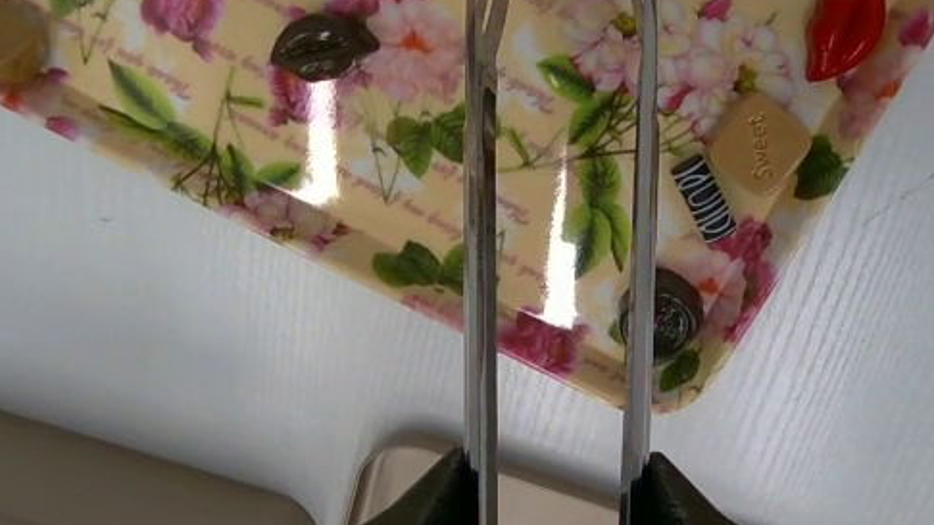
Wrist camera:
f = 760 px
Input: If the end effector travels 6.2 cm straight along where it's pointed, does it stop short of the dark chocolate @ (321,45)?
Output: yes
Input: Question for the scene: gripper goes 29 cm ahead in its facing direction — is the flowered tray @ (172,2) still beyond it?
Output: no
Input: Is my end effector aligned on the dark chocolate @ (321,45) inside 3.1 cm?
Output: no
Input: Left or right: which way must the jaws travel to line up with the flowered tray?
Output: left
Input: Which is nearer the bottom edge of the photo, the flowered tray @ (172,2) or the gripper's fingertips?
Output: the gripper's fingertips
